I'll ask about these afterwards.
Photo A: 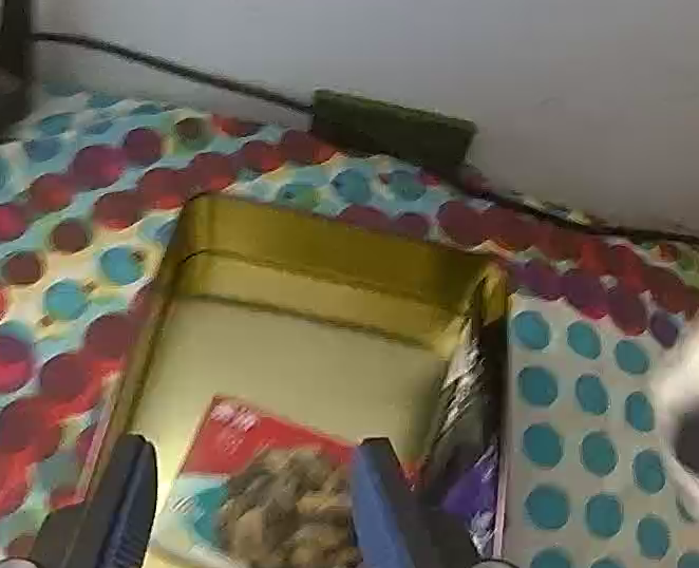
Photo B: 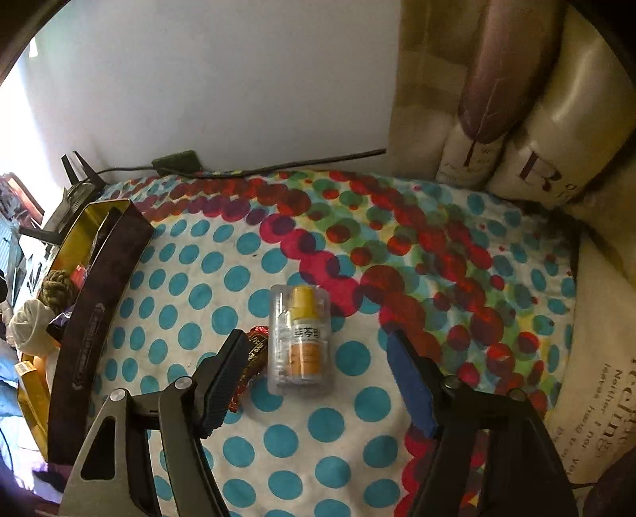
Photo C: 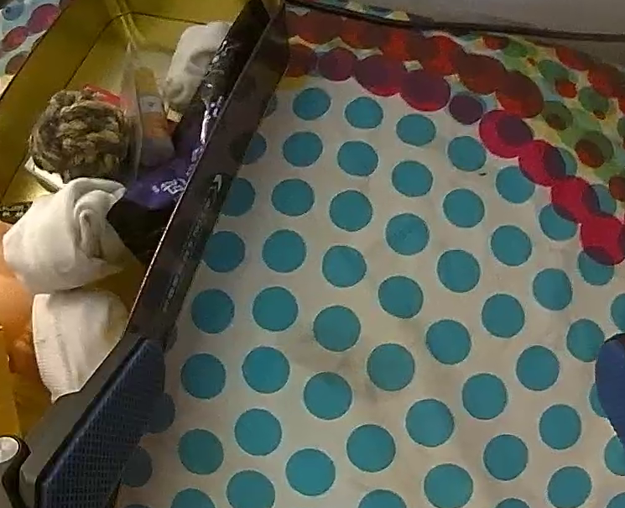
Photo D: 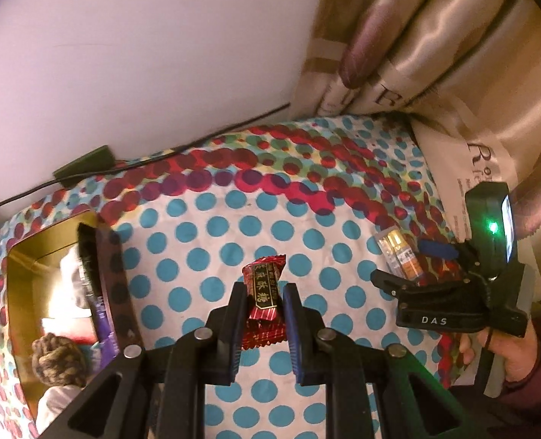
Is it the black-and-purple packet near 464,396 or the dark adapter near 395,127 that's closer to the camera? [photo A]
The black-and-purple packet
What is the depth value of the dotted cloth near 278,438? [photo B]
134 millimetres
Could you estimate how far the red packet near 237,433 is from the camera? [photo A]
256 millimetres
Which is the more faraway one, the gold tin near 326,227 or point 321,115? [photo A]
Point 321,115
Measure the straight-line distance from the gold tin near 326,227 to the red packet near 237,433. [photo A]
101 millimetres
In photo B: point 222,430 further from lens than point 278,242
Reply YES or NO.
NO
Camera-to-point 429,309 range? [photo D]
140 millimetres
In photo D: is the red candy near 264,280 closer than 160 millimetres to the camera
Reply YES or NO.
YES
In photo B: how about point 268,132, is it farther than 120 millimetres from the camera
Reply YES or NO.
YES
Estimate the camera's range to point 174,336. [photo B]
179 millimetres
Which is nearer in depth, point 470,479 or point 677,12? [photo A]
Point 470,479
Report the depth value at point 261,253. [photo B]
211 millimetres
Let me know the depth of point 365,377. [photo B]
148 millimetres
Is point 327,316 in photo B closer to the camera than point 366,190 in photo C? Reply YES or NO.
YES
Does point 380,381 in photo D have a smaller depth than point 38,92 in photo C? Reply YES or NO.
YES
